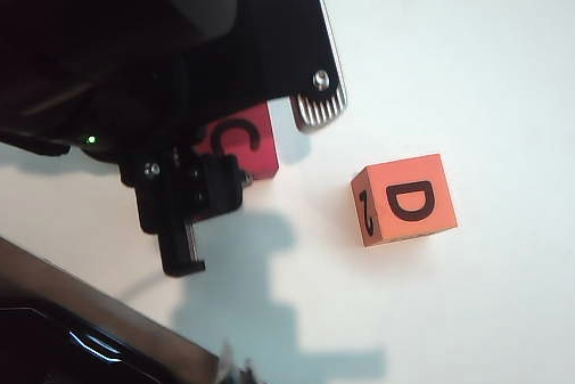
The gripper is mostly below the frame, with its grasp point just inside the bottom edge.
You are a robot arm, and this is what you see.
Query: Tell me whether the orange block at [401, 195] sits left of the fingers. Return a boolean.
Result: false
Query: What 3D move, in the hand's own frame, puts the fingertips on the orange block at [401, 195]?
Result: right 7.9 cm / down 10.4 cm / forward 22.2 cm
